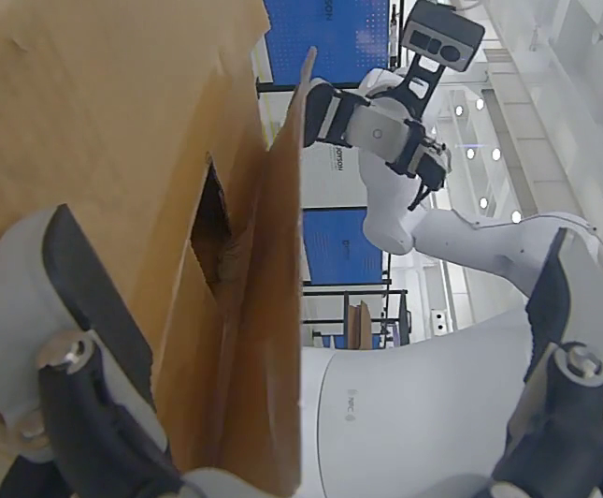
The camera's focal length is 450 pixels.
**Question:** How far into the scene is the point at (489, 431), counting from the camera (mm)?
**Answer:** 471 mm.

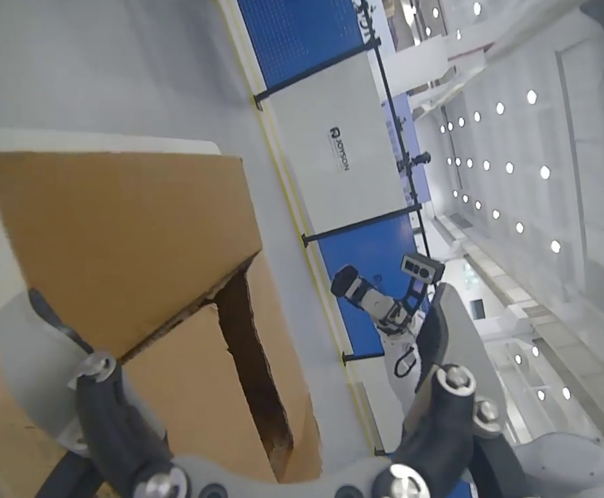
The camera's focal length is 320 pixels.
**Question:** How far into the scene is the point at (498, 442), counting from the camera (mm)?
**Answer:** 74 mm.

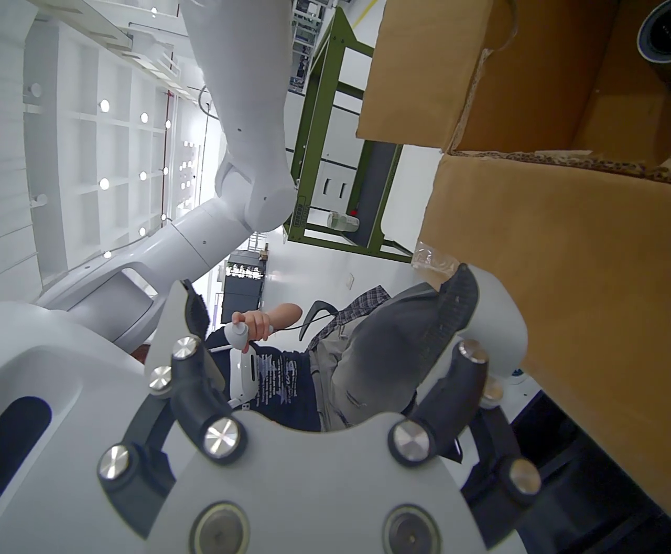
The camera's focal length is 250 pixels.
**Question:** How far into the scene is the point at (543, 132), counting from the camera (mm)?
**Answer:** 248 mm.

